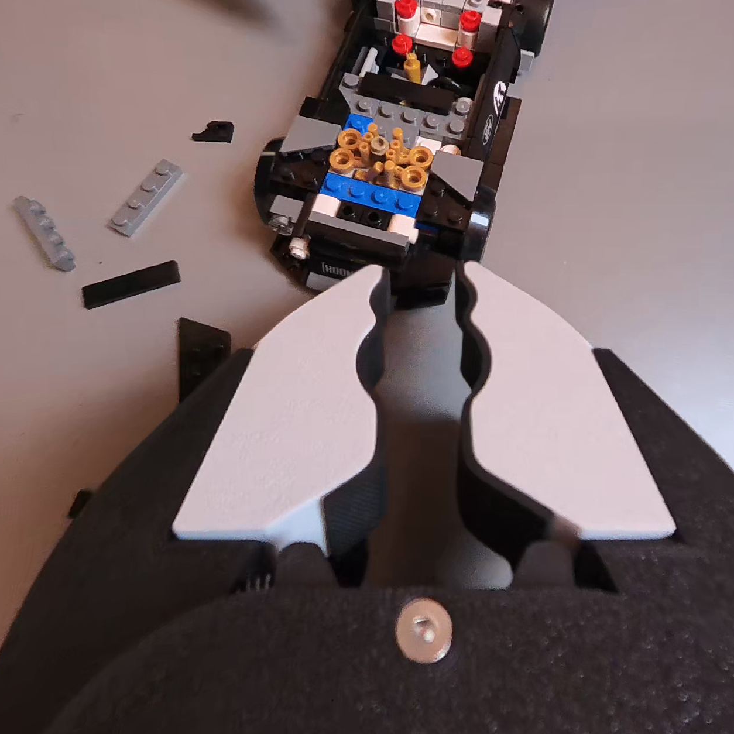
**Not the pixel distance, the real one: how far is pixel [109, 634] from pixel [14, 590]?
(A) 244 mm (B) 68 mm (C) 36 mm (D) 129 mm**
(D) 129 mm

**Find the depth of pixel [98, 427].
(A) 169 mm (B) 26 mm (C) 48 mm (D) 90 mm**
(A) 169 mm

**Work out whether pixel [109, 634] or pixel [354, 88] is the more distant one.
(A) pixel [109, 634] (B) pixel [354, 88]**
(B) pixel [354, 88]

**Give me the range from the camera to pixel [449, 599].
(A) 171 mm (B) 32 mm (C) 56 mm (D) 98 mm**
(C) 56 mm

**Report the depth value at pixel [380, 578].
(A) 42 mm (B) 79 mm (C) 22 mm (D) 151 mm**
(D) 151 mm

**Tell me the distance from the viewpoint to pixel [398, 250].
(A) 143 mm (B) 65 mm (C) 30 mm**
(A) 143 mm

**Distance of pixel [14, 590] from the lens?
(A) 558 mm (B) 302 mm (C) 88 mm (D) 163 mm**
(D) 163 mm

